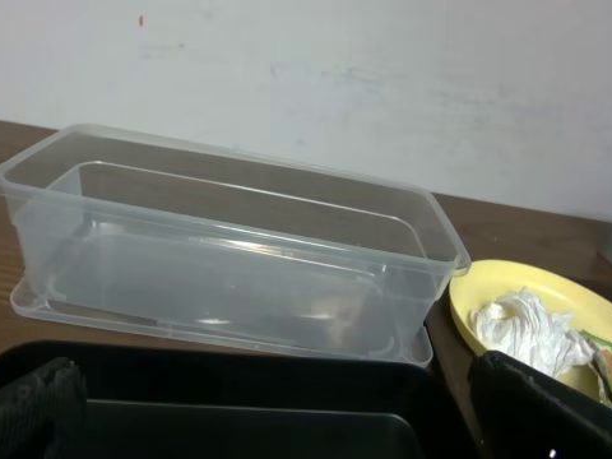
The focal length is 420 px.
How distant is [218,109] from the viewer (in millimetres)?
566

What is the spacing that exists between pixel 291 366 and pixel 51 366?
0.199 metres

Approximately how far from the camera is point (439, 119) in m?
0.582

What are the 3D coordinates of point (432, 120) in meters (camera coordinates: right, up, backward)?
(0.172, 0.150, -0.583)

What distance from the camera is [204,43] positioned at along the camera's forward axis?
0.523 metres

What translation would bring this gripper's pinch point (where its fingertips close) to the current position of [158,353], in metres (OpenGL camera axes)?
(-0.081, -0.042, -0.150)

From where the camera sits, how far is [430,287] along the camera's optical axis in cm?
27.6

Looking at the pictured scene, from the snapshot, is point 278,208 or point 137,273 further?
point 278,208

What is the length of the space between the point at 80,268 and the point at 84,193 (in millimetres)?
101

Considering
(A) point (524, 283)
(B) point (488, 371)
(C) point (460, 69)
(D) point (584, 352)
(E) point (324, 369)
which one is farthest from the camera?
(C) point (460, 69)

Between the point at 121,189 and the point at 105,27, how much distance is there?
276 mm

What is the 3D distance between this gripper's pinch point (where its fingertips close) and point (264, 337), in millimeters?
223

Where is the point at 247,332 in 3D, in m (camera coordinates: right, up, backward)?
(-0.045, -0.078, -0.311)

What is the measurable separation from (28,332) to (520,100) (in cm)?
61.5

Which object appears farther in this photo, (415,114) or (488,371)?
(415,114)

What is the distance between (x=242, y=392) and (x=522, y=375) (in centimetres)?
21.5

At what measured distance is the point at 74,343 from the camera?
23.4cm

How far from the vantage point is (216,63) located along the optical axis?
0.535 metres

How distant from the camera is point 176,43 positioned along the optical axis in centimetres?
52.2

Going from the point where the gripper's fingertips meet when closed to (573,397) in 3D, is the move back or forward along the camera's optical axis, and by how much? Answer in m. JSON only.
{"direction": "back", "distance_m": 0.022}

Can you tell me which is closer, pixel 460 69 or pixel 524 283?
pixel 524 283

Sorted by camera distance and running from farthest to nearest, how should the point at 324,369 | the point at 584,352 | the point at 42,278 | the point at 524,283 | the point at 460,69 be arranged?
the point at 460,69
the point at 524,283
the point at 584,352
the point at 42,278
the point at 324,369

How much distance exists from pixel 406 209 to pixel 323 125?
0.255 m

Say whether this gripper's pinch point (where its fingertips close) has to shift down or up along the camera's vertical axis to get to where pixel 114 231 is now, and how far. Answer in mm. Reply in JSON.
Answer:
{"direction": "up", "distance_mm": 33}

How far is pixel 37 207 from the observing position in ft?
0.834

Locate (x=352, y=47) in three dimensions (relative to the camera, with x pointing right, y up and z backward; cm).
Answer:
(5.8, 23.1, -53.1)

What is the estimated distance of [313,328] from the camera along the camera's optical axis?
0.306 meters
